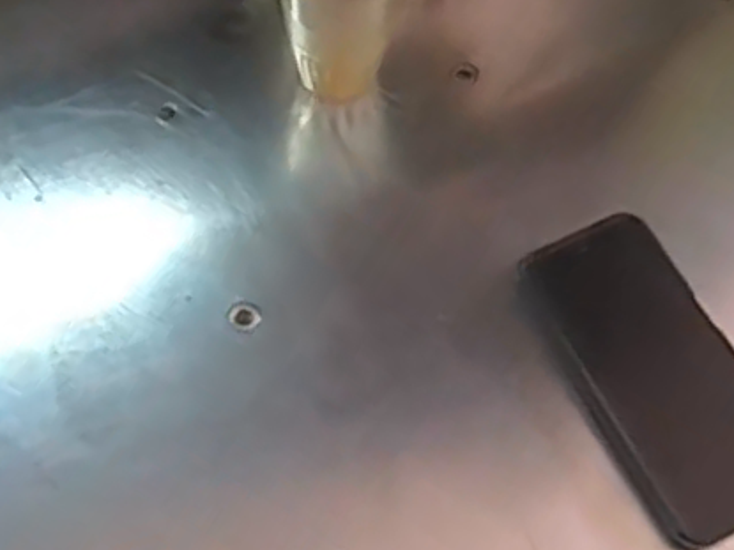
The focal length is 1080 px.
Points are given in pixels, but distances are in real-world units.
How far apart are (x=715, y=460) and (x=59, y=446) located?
311mm

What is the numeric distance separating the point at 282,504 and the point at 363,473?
0.040m

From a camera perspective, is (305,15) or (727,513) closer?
(727,513)

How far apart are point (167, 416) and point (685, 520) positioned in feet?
0.820

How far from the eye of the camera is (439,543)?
49.9 centimetres

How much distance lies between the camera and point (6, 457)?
50.8 cm

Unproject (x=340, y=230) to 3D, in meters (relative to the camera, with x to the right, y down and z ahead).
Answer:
(-0.014, -0.024, 0.571)

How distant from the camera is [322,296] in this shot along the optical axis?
0.550 meters

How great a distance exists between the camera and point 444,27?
0.698 metres

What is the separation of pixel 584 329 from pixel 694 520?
0.103 m

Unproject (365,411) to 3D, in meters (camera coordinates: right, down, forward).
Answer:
(-0.001, 0.065, 0.522)

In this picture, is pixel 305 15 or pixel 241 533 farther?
pixel 305 15

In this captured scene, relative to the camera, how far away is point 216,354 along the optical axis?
53.8cm

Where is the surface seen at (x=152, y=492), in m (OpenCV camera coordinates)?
(-0.098, 0.100, 0.504)

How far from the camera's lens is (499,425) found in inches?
20.64

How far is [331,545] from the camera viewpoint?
493 mm

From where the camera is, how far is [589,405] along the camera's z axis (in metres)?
0.532

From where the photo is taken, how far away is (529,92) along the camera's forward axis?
0.802 meters

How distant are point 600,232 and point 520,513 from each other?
0.152m

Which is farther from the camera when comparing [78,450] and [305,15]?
[305,15]

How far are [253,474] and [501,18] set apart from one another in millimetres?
363
